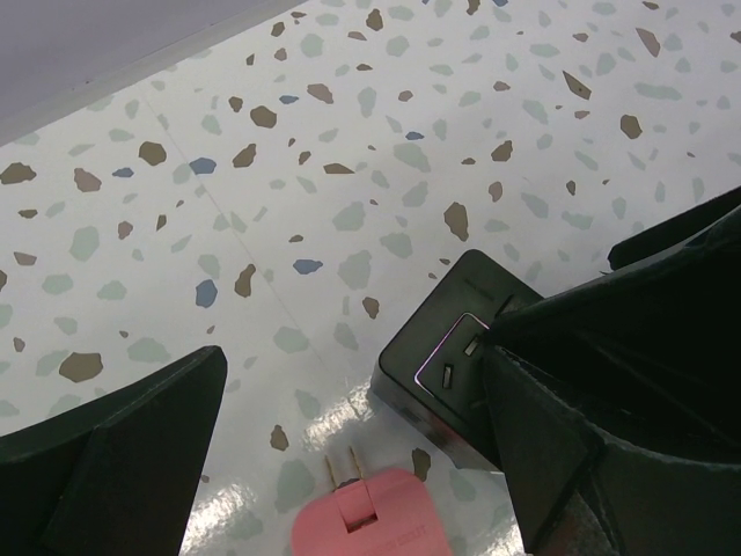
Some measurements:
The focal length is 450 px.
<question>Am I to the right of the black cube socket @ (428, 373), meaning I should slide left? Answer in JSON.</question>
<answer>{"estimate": false}</answer>
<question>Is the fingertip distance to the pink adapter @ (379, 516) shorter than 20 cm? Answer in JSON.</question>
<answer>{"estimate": true}</answer>
